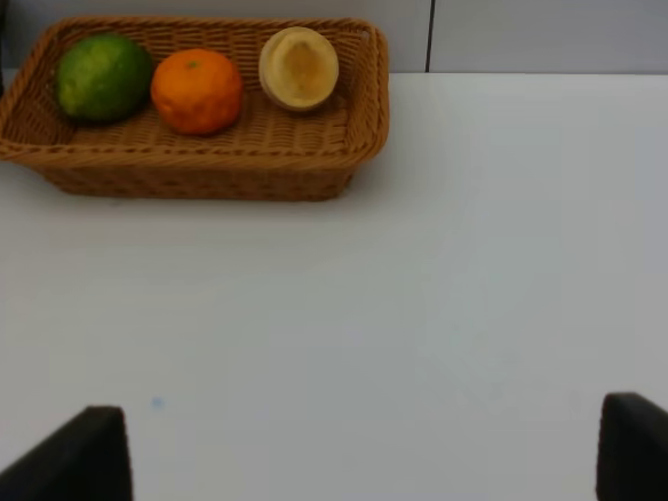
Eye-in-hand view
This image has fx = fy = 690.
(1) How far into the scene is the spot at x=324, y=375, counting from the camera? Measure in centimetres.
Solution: about 46.8cm
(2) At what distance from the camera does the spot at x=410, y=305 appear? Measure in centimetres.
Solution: about 51.2cm
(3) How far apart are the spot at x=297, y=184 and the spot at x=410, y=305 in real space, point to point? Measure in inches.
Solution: about 5.6in
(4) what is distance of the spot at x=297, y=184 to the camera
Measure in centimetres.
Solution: about 57.4cm
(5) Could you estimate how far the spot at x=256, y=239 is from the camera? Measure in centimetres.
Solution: about 56.1cm
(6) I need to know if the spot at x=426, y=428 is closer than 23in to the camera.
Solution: yes
